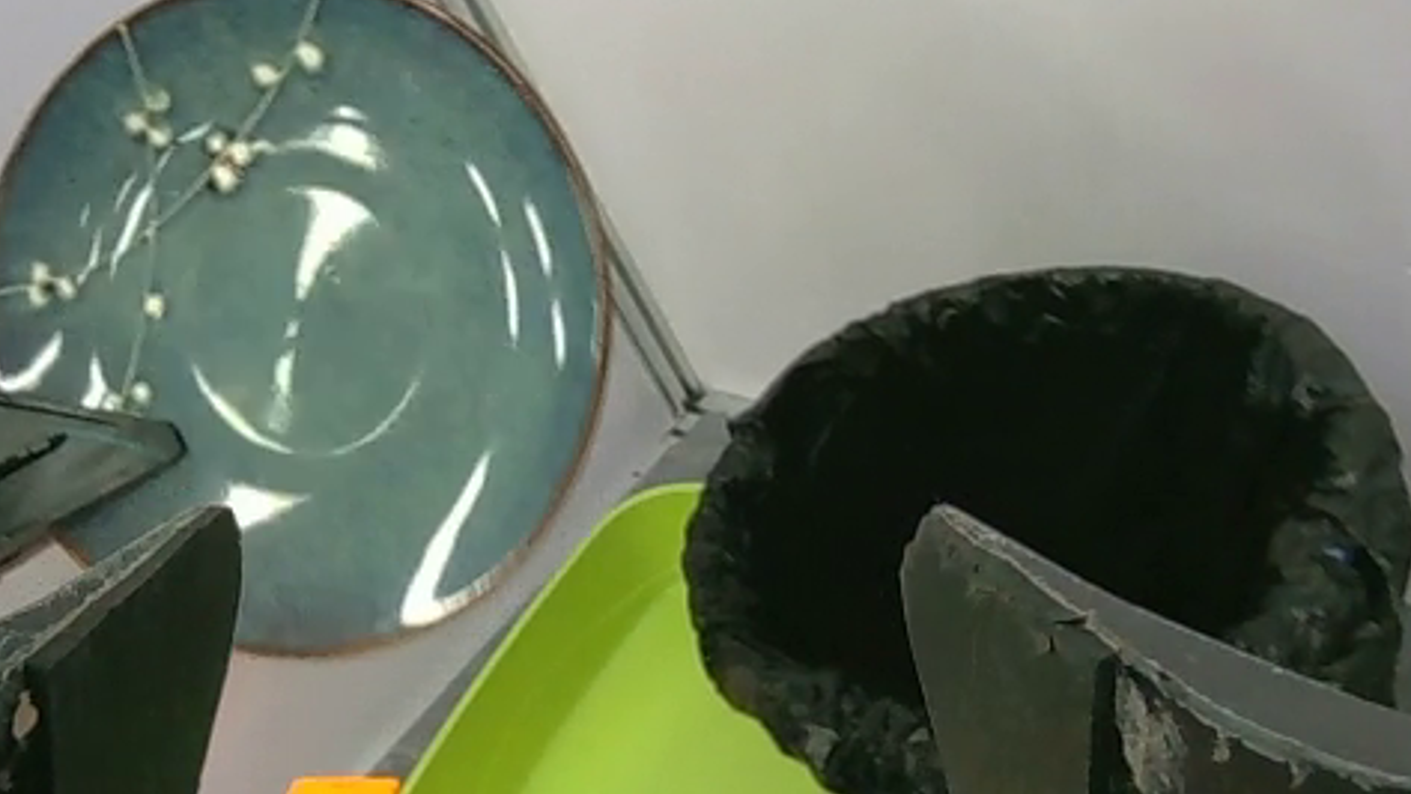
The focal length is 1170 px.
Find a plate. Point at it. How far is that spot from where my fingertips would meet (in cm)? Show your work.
Where the fingertips would meet: pixel (567, 539), depth ≈ 14.9 cm
Plate: pixel (296, 228), depth ≈ 38.1 cm
Ahead = object depth - fingertip depth = 38.1 - 14.9 = 23.2 cm
Right of the fingertips ≈ -9.2 cm
Down from the fingertips ≈ -7.3 cm
Straight-line distance = sqrt(ahead^2 + right^2 + down^2) = sqrt(23.2^2 + (-9.2)^2 + (-7.3)^2) = 26.0 cm
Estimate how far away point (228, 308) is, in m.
0.385
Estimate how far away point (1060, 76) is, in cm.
58.4
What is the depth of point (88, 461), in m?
0.375
